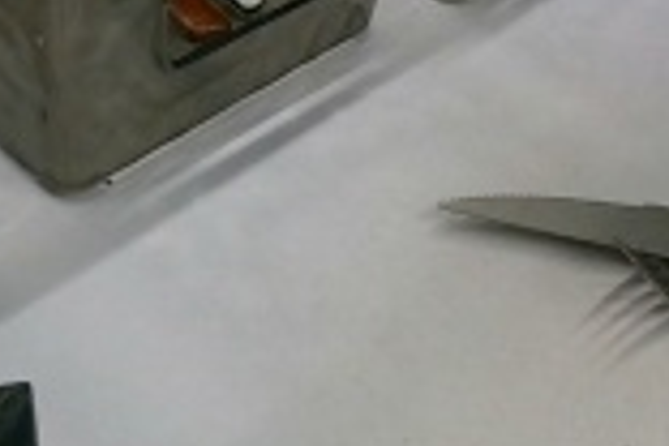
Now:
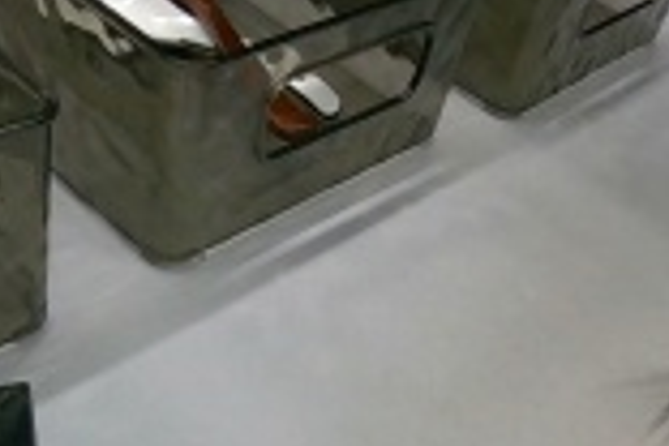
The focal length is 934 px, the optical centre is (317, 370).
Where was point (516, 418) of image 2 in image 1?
[460, 348]
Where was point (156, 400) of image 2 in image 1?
[59, 353]
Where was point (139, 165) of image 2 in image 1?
[23, 83]
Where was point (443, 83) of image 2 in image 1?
out of view
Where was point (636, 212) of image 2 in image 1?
[594, 103]
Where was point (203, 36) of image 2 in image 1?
out of view
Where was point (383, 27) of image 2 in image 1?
out of view
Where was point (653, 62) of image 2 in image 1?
out of view
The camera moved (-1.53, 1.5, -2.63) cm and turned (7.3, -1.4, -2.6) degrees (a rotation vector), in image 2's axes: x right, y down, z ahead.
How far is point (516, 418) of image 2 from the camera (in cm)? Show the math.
Same point in image 1: (460, 348)
Lens distortion: small
With the camera's turn undone = (460, 348) rotated by (-7.3, 1.4, 2.6) degrees = (482, 475)
Disparity in y = 475 − 418 = 57 px
Pixels from centre = 475 − 370 = 105 px
Depth = (focal length × move down − pixels from centre × move ahead) / disparity = (934 × 1.5 − 105 × (-2.63)) / 57 = (1401 − (-276.15)) / 57 = 1677.15 / 57 = 29.4 cm
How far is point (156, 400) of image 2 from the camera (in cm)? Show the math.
Same point in image 1: (59, 353)
Lens distortion: small
With the camera's turn undone = (59, 353) rotated by (-7.3, 1.4, 2.6) degrees = (81, 461)
Disparity in x = 81 − 156 = -75 px
Pixels from centre = 81 − 317 = -236 px
Depth = (focal length × move right − pixels from centre × move ahead) / disparity = (934 × (-1.53) − (-236) × (-2.63)) / (-75) = (-1429.02 − 620.68) / (-75) = -2049.7 / (-75) = 27.3 cm
